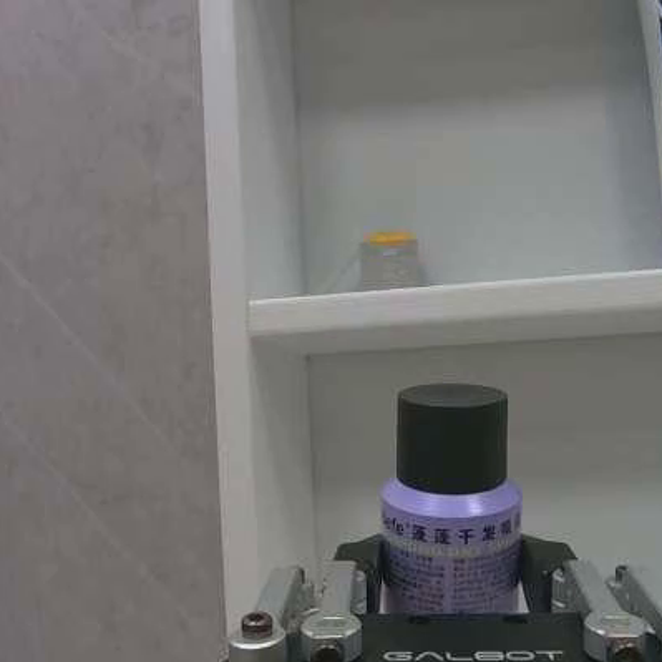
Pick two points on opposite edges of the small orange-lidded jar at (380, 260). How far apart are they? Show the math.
True size ≈ 3.4 cm
Edges: (357, 262), (420, 258)
Size in pixels = √((420 − 357)² + (262 − 258)²) = 63 px
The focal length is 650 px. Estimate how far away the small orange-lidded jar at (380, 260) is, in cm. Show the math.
Distance from the camera = focal length × true size ÷ size in pixels = 650 × 3.4 ÷ 63 = 35.1 cm
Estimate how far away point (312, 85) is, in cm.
39.8
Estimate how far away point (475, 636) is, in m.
0.14
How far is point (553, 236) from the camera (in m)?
0.38
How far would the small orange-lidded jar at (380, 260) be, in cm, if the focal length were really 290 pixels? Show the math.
Distance from the camera = focal length × true size ÷ size in pixels = 290 × 3.4 ÷ 63 = 15.7 cm
